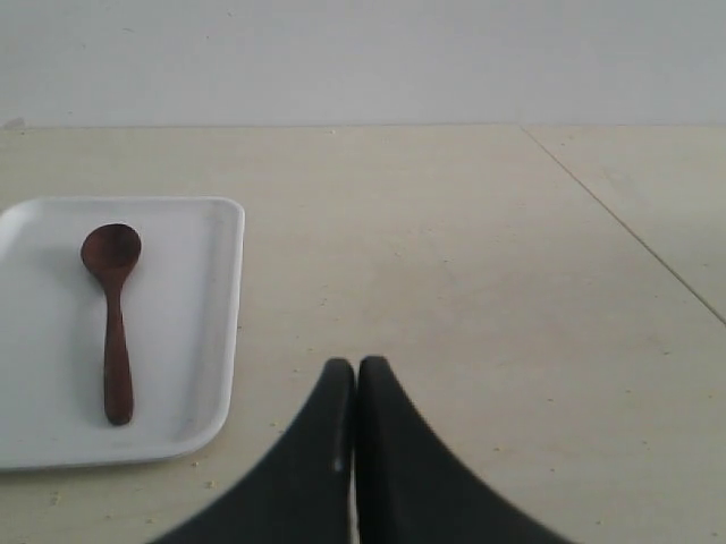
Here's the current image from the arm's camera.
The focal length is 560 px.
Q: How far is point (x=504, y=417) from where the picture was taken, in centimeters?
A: About 33.5 cm.
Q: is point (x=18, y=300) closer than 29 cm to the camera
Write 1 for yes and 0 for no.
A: 0
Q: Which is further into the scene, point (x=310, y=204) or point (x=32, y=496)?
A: Point (x=310, y=204).
